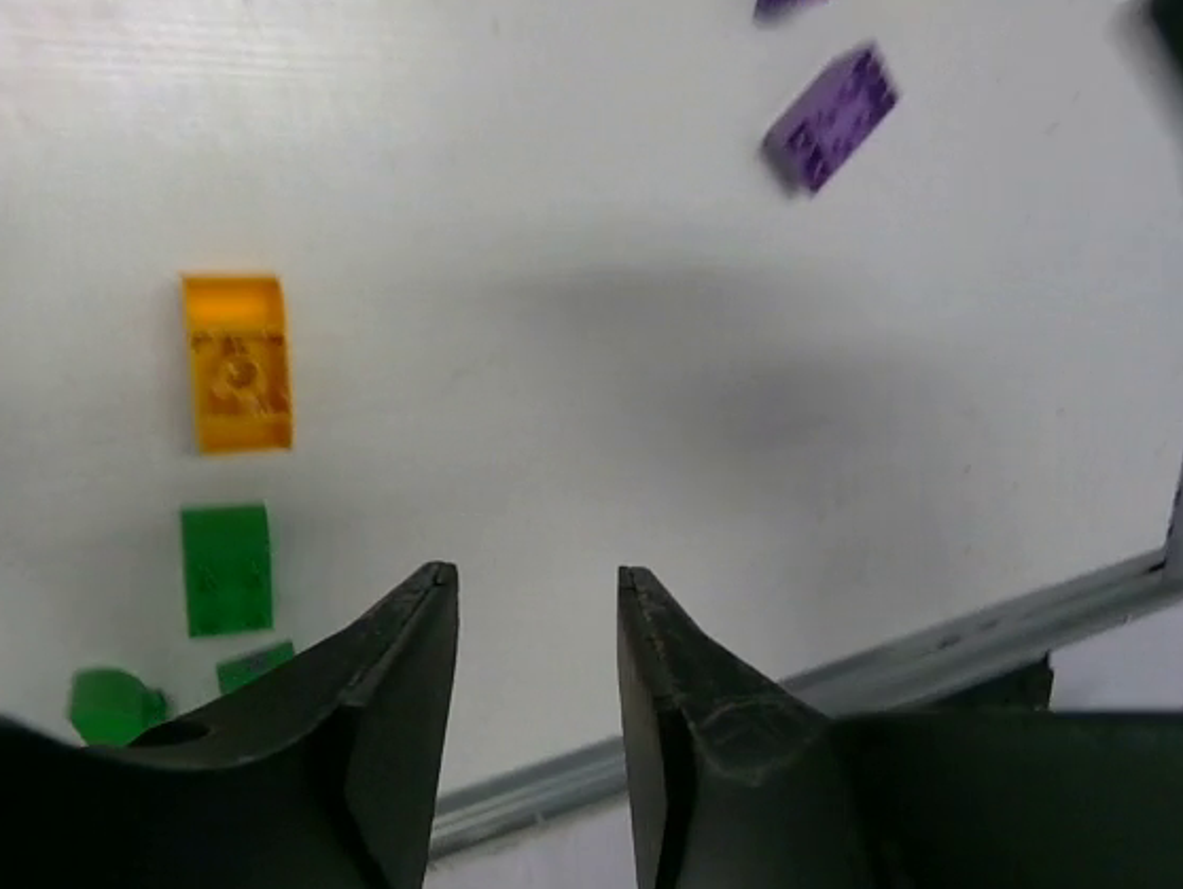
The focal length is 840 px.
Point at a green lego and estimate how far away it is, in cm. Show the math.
Pixel: (225, 539)
Edges: (223, 508), (231, 633)
Size in pixels = √((231 - 223)² + (633 - 508)²) = 125 px
Actual size ≈ 4.9 cm
Distance = focal length · actual size / size in pixels = 840 · 4.9 / 125 = 32.9 cm
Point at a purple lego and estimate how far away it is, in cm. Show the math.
Pixel: (819, 132)
Edges: (782, 172), (882, 65)
Size in pixels = √((882 - 782)² + (172 - 65)²) = 146 px
Actual size ≈ 6.4 cm
Distance = focal length · actual size / size in pixels = 840 · 6.4 / 146 = 36.8 cm
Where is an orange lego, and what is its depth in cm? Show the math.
Pixel: (234, 312)
Edges: (231, 277), (244, 451)
Size in pixels = √((244 - 231)² + (451 - 277)²) = 174 px
Actual size ≈ 5.9 cm
Distance = focal length · actual size / size in pixels = 840 · 5.9 / 174 = 28.5 cm
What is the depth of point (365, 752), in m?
0.09
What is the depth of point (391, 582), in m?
0.37
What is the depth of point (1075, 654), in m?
0.61
